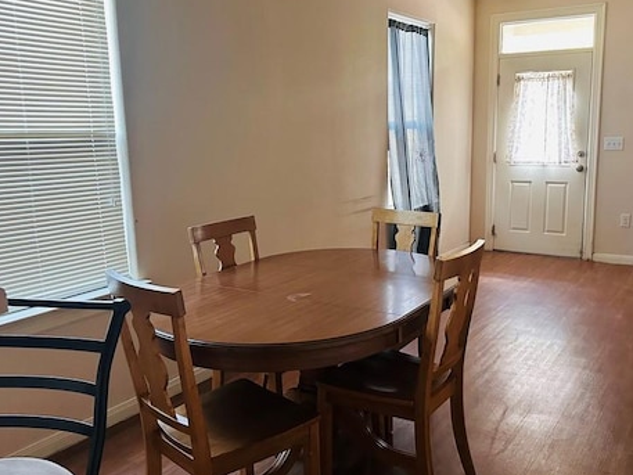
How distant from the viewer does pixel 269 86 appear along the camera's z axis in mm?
3420

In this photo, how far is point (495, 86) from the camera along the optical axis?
19.1 feet

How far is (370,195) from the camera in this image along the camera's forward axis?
4416 millimetres

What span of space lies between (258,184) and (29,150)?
4.29ft

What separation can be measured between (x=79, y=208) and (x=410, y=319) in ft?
5.10

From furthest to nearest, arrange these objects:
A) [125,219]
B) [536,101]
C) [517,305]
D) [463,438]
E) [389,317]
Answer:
1. [536,101]
2. [517,305]
3. [125,219]
4. [463,438]
5. [389,317]

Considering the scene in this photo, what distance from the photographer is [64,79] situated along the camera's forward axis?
2.48m

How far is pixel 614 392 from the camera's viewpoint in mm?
2846

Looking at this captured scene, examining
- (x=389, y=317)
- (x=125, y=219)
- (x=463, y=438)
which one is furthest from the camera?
(x=125, y=219)

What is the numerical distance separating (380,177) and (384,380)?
268 centimetres

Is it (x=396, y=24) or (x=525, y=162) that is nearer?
(x=396, y=24)

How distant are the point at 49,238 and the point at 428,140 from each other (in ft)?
11.1

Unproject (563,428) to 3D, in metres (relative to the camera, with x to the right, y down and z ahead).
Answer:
(1.10, 0.85, 2.53)

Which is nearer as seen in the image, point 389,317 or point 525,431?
point 389,317

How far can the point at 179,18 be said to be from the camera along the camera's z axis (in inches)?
113

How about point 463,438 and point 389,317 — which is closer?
point 389,317

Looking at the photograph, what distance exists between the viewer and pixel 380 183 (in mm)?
4519

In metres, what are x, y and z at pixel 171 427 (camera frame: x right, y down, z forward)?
(-0.43, 0.57, 1.78)

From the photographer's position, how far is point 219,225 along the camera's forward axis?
2.63 meters

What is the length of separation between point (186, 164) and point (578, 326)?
273cm

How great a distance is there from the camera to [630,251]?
5387mm

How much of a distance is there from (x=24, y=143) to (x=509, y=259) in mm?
4612

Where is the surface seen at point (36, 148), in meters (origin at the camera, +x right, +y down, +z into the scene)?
(-1.12, -0.36, 2.40)
